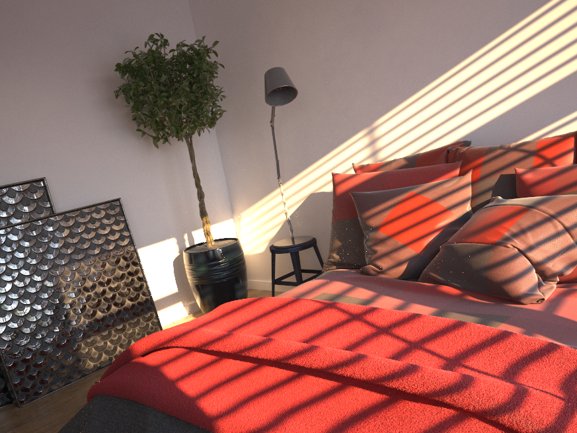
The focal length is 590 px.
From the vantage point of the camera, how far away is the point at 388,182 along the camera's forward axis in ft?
10.2

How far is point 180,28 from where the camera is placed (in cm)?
457

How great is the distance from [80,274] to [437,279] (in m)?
2.32

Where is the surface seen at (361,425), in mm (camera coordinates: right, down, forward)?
(187, 537, 1471)

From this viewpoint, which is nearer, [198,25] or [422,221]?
[422,221]

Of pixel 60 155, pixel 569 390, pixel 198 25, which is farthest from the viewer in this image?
pixel 198 25

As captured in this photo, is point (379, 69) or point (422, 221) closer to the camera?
point (422, 221)

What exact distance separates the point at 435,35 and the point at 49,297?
8.93 ft

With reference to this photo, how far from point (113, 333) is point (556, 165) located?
279 centimetres

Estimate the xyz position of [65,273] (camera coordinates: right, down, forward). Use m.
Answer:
(-1.38, 0.35, 3.63)

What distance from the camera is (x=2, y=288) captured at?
3.37m

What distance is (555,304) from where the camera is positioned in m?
2.03

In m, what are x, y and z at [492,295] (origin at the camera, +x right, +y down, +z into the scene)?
(0.77, 0.30, 2.18)

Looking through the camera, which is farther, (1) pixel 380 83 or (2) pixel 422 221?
(1) pixel 380 83

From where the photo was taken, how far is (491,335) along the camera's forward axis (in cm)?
166

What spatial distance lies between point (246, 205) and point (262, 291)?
2.34ft

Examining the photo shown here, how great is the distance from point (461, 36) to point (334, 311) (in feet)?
6.29

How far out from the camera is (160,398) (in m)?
1.89

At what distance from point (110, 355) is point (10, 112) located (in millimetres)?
1627

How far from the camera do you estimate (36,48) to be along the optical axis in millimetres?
3773

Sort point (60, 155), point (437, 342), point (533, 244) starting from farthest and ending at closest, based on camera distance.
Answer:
point (60, 155) > point (533, 244) > point (437, 342)

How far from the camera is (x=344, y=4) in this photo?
368 centimetres

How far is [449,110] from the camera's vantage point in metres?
3.36
